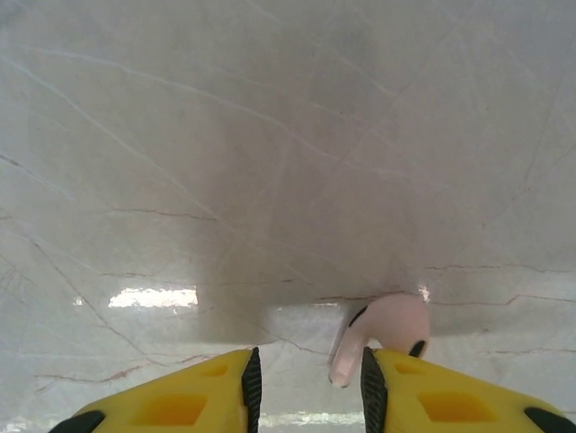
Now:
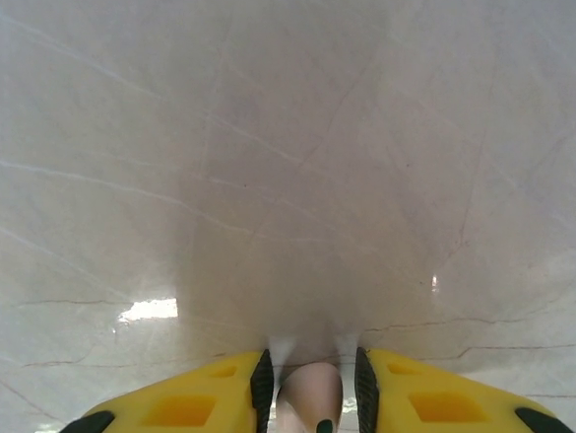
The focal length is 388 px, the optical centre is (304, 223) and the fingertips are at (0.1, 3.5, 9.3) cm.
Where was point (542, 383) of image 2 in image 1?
out of view
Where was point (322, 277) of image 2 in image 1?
[395, 210]
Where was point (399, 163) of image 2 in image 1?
[479, 105]
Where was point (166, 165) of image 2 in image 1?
[274, 86]
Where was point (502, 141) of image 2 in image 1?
[572, 95]
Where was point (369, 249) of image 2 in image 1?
[441, 185]
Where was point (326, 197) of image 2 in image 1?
[411, 131]
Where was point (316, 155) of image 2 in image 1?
[409, 90]
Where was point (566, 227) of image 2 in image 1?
out of view
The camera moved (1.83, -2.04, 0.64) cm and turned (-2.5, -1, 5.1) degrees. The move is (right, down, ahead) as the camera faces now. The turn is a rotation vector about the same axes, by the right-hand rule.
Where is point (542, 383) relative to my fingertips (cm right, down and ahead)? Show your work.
Match in image 1: out of view, so can't triangulate
Depth ≈ 9.7 cm
Right of the camera = (x - centre x) × depth / focal length = (542 - 304) × 9.7 / 388 = 6.0 cm
Down from the camera = (y - centre y) × depth / focal length = (383 - 223) × 9.7 / 388 = 4.0 cm
From the fingertips = (right, down, depth) - fingertips = (6.0, 4.0, 9.7) - (0.1, 3.5, 9.3) = (5.9, 0.5, 0.4) cm
If I closed now, would that point be between the fingertips? no
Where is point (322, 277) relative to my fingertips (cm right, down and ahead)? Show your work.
Match in image 1: (395, 210)
Lens distortion: small
Corrected for the turn = (395, 210) rotated by (2.5, 1, -5.1) degrees = (400, 185)
Parallax in y = 185 - 277 = -92 px
Pixels from centre = 185 - 223 = -38 px
Depth = (focal length × move down - pixels from centre × move ahead) / parallax = (388 × (-2.04) - (-38) × 0.64) / (-92) = (-791.52 - (-24.32)) / (-92) = -767.2 / (-92) = 8.3 cm
Right of the camera = (x - centre x) × depth / focal length = (322 - 304) × 8.3 / 388 = 0.4 cm
Down from the camera = (y - centre y) × depth / focal length = (277 - 223) × 8.3 / 388 = 1.2 cm
From the fingertips = (right, down, depth) - fingertips = (0.4, 1.2, 8.3) - (0.1, 3.5, 9.3) = (0.3, -2.3, -1.0) cm
If I closed now, would that point be between the fingertips? no
